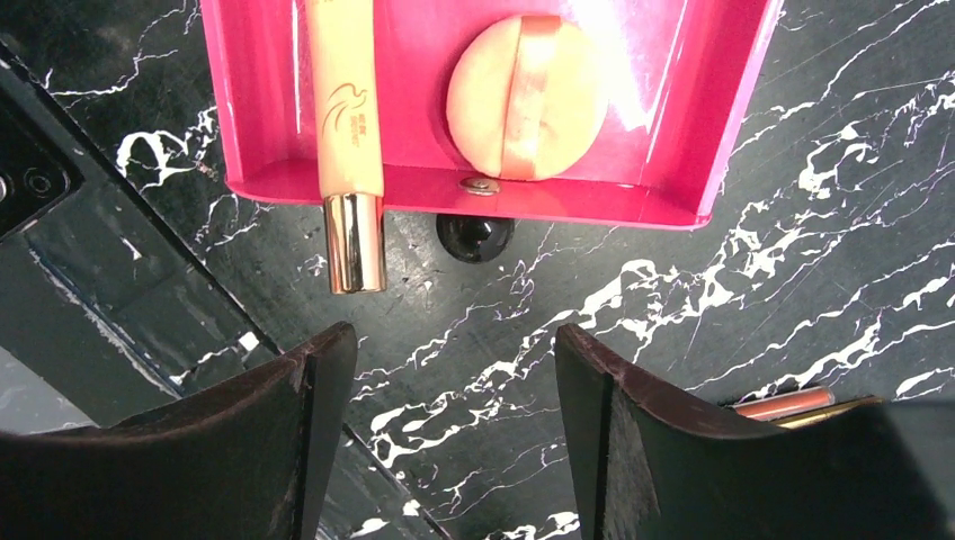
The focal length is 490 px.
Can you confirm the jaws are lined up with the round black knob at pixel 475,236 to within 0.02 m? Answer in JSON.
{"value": true}
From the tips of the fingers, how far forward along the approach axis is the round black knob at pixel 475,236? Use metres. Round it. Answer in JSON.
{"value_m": 0.05}
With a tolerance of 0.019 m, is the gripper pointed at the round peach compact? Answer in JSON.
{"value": false}
